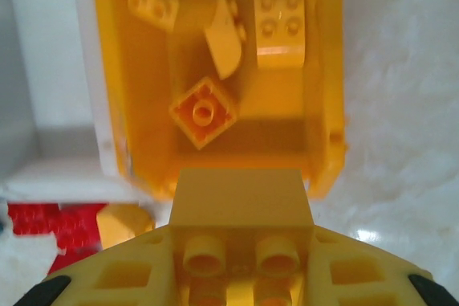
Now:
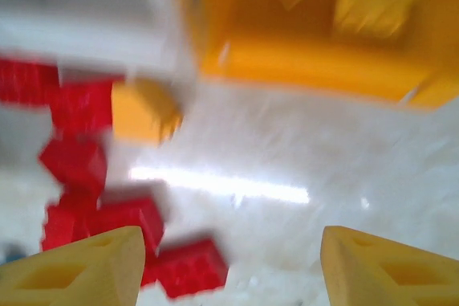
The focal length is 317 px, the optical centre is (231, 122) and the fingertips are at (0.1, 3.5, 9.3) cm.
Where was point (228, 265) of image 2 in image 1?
out of view
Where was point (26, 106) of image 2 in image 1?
[35, 235]
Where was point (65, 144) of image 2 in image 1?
[67, 256]
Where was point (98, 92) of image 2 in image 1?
[88, 217]
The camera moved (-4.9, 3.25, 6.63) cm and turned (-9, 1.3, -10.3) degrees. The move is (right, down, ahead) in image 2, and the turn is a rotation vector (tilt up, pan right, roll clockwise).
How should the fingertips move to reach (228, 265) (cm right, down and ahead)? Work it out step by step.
In image 1: out of view, so can't triangulate
Estimated depth: about 24.5 cm
Right of the camera = (x - centre x) * depth / focal length = (228 - 231) * 24.5 / 317 = -0.2 cm
Down from the camera = (y - centre y) * depth / focal length = (265 - 122) * 24.5 / 317 = 11.1 cm
Offset = (right, down, depth) - fingertips = (-0.2, 11.1, 24.5) - (0.1, 3.5, 9.3) = (-0.3, 7.6, 15.2) cm
Between the fingers? no
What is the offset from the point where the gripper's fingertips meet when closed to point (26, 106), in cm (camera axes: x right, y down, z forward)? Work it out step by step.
In image 1: (35, 235)
Lens distortion: small
Without the rotation = (35, 235) rotated by (9, -1.3, 10.3) degrees = (19, 147)
Parallax in y = 147 - 106 = 41 px
Pixels from centre = 147 - 122 = 25 px
Depth = (focal length * move down - pixels from centre * move ahead) / parallax = (317 * 3.25 - 25 * 6.63) / 41 = (1030.25 - 165.75) / 41 = 864.5 / 41 = 21.1 cm
Right of the camera: about -13.8 cm
Down from the camera: about -1.1 cm
Offset = (right, down, depth) - fingertips = (-13.8, -1.1, 21.1) - (0.1, 3.5, 9.3) = (-13.9, -4.6, 11.8) cm
Between the fingers? no
